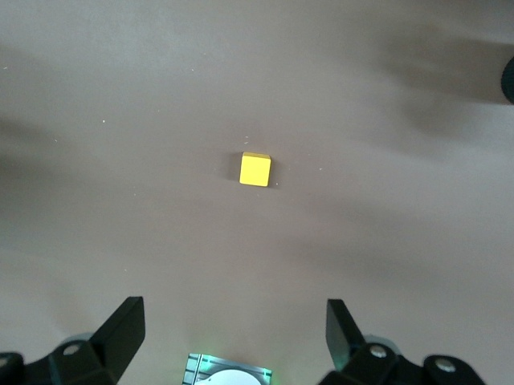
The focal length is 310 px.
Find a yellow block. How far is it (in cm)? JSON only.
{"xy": [255, 164], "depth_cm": 53.6}
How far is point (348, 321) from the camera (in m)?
0.12
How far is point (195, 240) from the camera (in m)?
0.63
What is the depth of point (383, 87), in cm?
54.4
